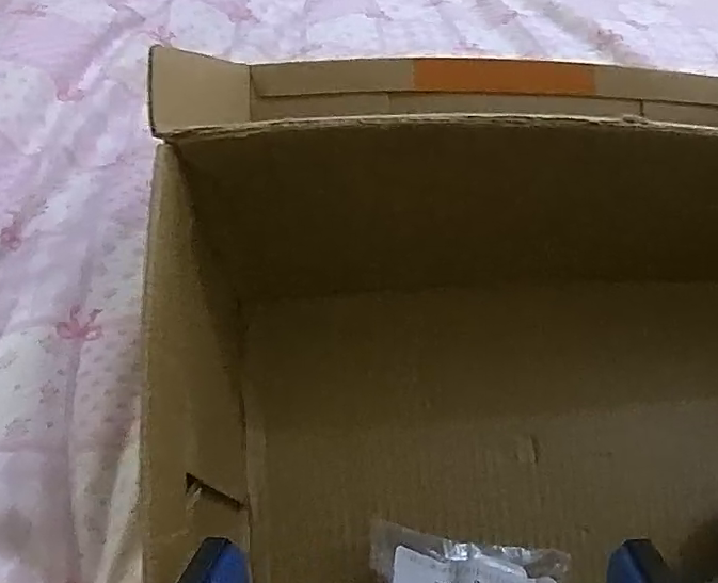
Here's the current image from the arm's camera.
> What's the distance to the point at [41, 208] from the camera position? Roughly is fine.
About 34 centimeters.
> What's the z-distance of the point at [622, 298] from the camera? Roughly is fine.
26 centimeters, roughly.
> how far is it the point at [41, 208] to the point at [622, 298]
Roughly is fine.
Best guess: 30 centimeters.
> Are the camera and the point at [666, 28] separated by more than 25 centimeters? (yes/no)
Yes
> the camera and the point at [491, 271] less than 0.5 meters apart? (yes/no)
Yes
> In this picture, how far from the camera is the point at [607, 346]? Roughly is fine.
Roughly 25 centimeters.
